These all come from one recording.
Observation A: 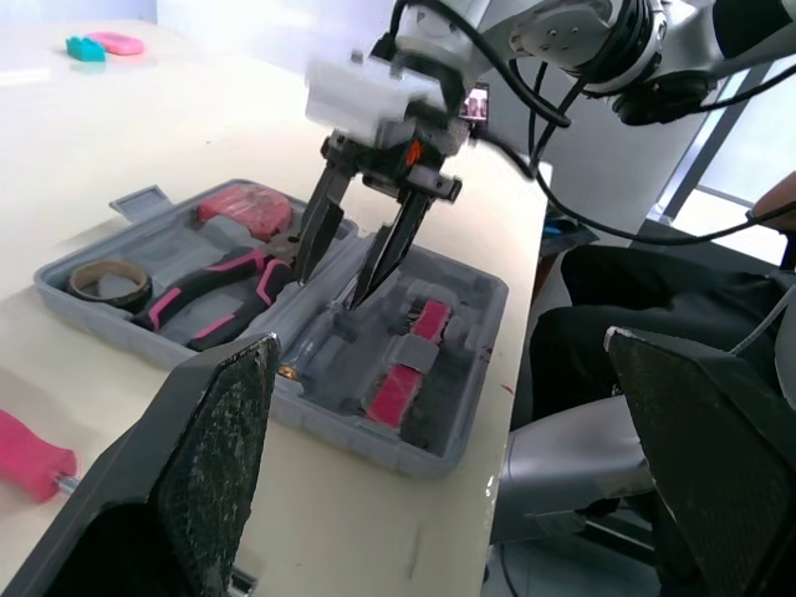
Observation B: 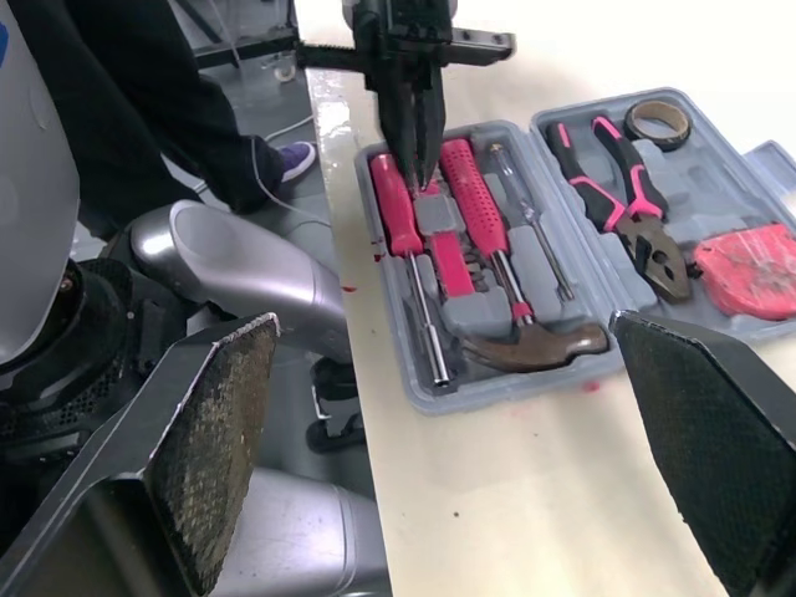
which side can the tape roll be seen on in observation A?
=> Left.
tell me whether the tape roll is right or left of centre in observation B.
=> Right.
